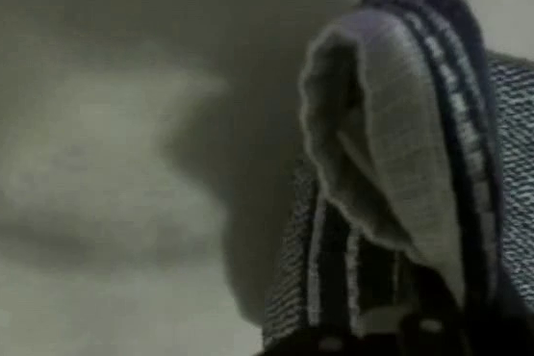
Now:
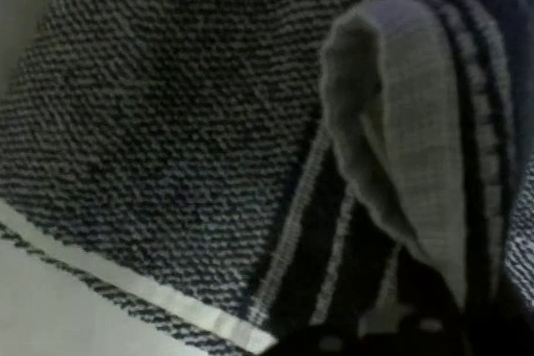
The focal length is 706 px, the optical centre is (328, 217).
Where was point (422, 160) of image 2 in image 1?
moved
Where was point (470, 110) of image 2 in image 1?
moved
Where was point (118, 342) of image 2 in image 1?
out of view
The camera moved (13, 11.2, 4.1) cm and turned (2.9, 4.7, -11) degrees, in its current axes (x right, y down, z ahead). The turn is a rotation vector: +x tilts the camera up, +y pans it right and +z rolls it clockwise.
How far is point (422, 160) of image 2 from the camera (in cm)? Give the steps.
In image 1: it moved, so can't triangulate
Depth by eye ≈ 14.6 cm
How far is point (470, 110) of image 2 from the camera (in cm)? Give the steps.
In image 1: it moved, so can't triangulate
Depth by eye ≈ 14.2 cm
